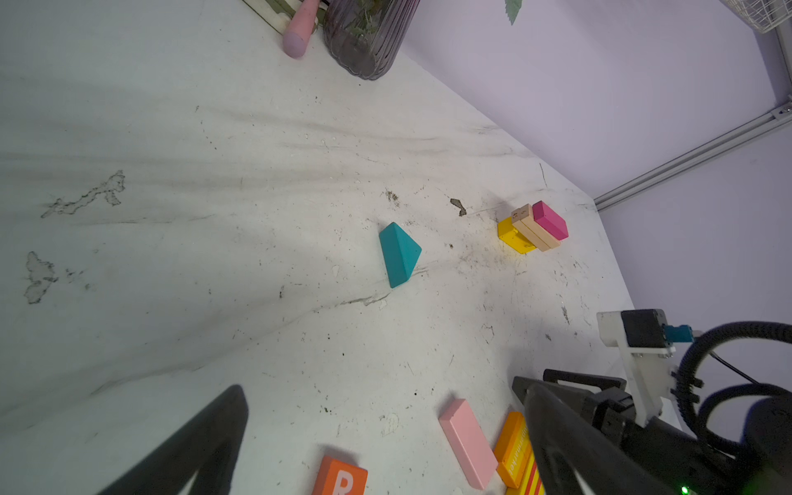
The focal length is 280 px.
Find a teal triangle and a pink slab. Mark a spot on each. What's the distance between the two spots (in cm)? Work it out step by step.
Teal triangle: pixel (400, 248), depth ≈ 27.3 cm
Pink slab: pixel (466, 437), depth ≈ 24.8 cm
Gap across the image ≈ 16.7 cm
Depth gap = 27.3 - 24.8 = 2.5 cm
Straight-line distance = sqrt(gap across the image^2 + depth gap^2) = sqrt(16.7^2 + 2.5^2) = 16.9 cm
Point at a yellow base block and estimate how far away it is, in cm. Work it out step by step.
Pixel: (510, 236)
Edge pixels: (500, 222), (526, 253)
Size in the image = sqrt((526 - 500)^2 + (253 - 222)^2) = 40 px
Real size ≈ 6.5 cm
Depth = focal length * real size / size in the image = 280 * 6.5 / 40 = 45.5 cm
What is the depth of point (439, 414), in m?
0.26
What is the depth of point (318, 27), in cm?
38.0
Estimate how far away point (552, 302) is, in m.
0.45
